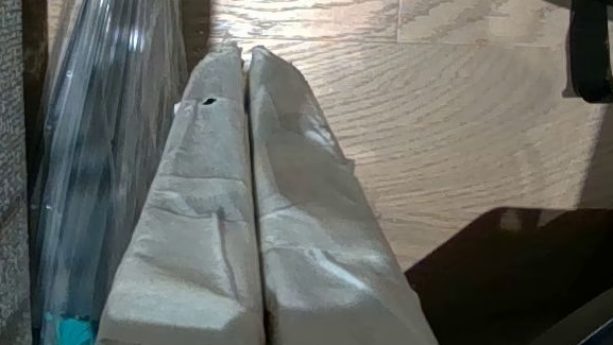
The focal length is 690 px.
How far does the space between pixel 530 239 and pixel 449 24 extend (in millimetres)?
189

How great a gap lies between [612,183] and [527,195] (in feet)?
0.218

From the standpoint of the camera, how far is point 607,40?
21.80 inches

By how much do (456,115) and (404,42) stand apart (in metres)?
0.071

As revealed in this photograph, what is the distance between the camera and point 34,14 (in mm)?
488

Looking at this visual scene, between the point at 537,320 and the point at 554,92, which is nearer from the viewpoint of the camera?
the point at 554,92

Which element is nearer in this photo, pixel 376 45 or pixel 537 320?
pixel 376 45

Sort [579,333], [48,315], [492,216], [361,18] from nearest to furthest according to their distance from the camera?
[579,333], [48,315], [361,18], [492,216]

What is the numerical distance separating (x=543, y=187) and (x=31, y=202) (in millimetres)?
402

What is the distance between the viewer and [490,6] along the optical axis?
0.545 m

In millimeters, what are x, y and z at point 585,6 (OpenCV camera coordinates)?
(203, -125, 548)

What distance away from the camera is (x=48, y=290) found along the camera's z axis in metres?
0.483

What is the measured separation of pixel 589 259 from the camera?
24.34 inches

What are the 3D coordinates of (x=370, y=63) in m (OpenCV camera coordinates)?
(0.046, -0.085, 0.544)

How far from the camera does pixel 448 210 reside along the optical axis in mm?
588

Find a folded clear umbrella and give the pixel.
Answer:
(114, 63)

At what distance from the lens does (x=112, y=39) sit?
0.474 metres

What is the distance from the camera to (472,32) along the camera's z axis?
54.8 cm
